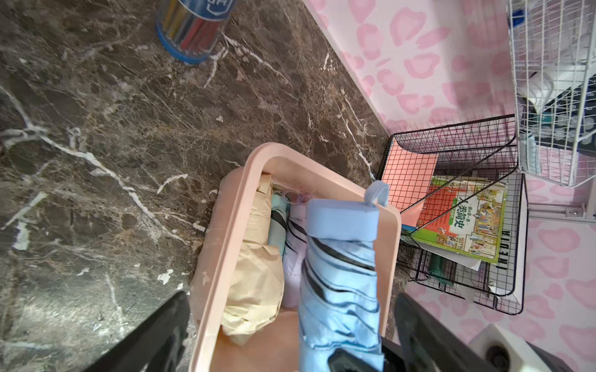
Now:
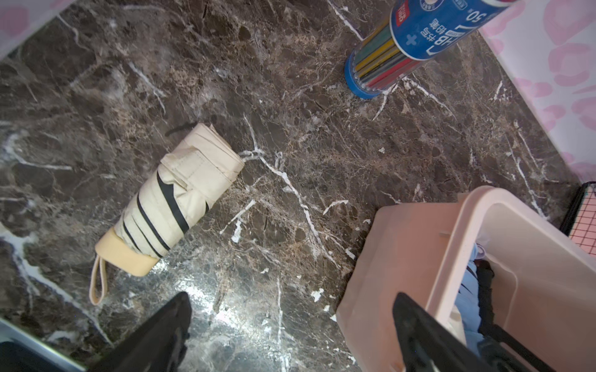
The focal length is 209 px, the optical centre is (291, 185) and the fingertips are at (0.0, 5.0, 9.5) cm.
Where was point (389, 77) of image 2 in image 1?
[197, 37]
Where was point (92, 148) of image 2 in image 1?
out of view
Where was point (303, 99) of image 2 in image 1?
[101, 60]
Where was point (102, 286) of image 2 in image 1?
out of view
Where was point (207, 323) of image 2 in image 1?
out of view
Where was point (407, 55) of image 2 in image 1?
[192, 12]
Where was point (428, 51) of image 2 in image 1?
[209, 10]
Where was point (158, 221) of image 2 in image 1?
out of view
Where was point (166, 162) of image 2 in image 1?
out of view
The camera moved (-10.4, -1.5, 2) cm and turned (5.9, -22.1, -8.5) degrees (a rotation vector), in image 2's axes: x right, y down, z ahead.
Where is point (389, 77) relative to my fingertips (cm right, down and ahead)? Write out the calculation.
In image 1: (197, 37)
Lens distortion: small
Corrected for the turn = (197, 37) rotated by (-5.9, 22.1, 8.5) degrees = (304, 71)
Parallax in x = 304 - 389 = -85 px
Pixels from centre = 304 - 291 = 13 px
Depth = (focal length · move right - pixels from centre · move ahead) / parallax = (209 · (-10.4) - 13 · 2) / (-85) = (-2173.6 - 26) / (-85) = -2199.6 / (-85) = 25.9 cm
Right of the camera ≈ 12.2 cm
Down from the camera ≈ -12.6 cm
Offset = (right, down, depth) - fingertips = (12.2, -12.6, 25.9) - (0.0, 5.0, 9.5) = (12.2, -17.6, 16.4) cm
Between the fingers? no
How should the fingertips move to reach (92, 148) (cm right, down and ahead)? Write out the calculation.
In image 1: out of view, so can't triangulate
Depth ≈ 22.0 cm
Right of the camera ≈ -21.0 cm
Down from the camera ≈ -3.6 cm
Offset = (right, down, depth) - fingertips = (-21.0, -3.6, 22.0) - (0.0, 5.0, 9.5) = (-21.0, -8.6, 12.5) cm
Between the fingers? no
